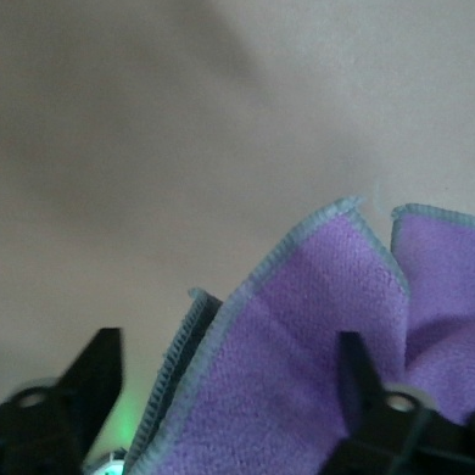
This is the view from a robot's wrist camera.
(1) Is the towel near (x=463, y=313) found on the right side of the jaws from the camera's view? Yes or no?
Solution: yes
